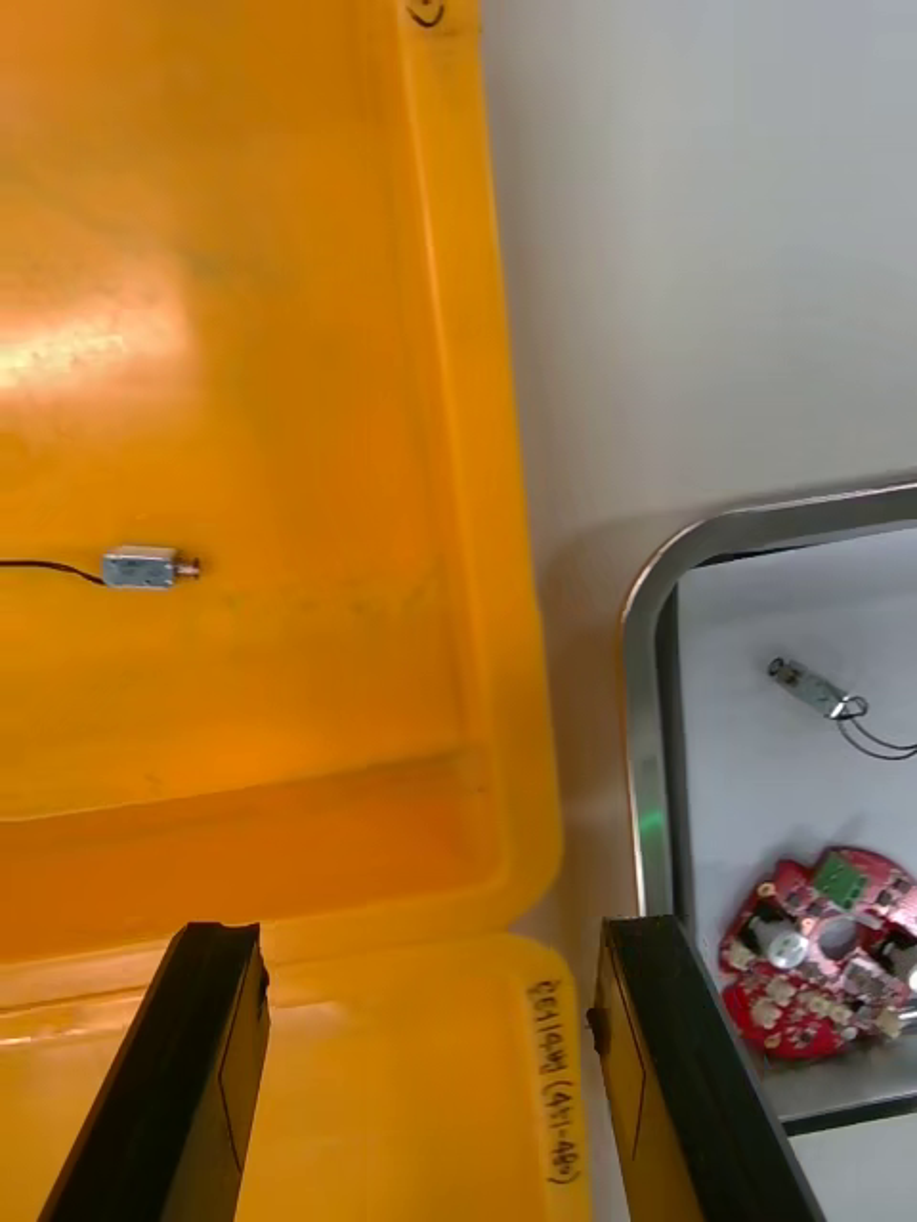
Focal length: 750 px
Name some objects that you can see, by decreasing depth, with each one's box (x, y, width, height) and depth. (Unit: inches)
- red circuit board: [718, 848, 199, 212]; 11.3 in
- metal tray: [621, 479, 296, 653]; 11.2 in
- small silver motor: [768, 657, 88, 63]; 10.1 in
- small silver motor: [101, 544, 100, 46]; 8.8 in
- yellow plastic bin: [0, 0, 588, 1222]; 8.6 in

